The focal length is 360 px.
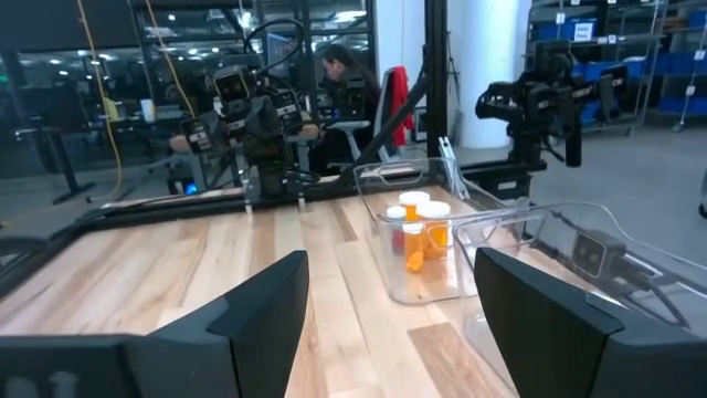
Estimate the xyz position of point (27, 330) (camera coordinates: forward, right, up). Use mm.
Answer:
(409, -380, -146)

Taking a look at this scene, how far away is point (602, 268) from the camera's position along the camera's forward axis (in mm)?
404

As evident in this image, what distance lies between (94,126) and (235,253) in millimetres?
3847

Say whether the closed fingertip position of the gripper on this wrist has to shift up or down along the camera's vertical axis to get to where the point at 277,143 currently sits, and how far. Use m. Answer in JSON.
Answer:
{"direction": "up", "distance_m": 0.134}

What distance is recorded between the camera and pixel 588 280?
1.373 feet

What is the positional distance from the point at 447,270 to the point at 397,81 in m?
1.903

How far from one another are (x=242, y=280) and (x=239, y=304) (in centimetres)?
43.8

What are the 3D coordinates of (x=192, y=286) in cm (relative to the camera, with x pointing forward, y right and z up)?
(47.4, -21.8, -11.2)

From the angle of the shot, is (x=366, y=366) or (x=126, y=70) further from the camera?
(x=126, y=70)

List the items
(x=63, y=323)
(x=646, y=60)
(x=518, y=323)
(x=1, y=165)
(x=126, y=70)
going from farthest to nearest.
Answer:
(x=646, y=60) > (x=1, y=165) > (x=126, y=70) > (x=63, y=323) > (x=518, y=323)

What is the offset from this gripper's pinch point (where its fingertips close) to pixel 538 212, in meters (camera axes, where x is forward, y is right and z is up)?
(0.237, 0.167, 0.009)

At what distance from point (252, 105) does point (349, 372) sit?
1.355 ft

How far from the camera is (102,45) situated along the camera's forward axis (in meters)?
3.306

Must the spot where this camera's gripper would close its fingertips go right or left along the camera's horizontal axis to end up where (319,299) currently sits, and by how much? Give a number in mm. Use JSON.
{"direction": "left", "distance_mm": 54}

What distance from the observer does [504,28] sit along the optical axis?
140.66 inches

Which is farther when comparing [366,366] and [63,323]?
[63,323]

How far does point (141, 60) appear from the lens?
3363mm

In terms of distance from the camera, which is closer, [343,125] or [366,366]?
[366,366]

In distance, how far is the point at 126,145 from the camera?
3566 mm

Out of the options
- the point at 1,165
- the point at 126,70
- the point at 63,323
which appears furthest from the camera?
the point at 1,165

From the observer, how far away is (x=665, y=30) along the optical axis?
12.563ft

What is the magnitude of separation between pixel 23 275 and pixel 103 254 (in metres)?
0.099

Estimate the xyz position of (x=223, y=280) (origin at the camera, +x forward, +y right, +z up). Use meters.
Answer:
(0.484, -0.181, -0.105)

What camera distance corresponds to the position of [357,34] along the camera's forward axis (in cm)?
415.1

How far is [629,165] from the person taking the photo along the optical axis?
3.284m

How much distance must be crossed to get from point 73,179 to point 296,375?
174.16 inches

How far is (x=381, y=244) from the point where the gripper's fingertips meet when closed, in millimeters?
442
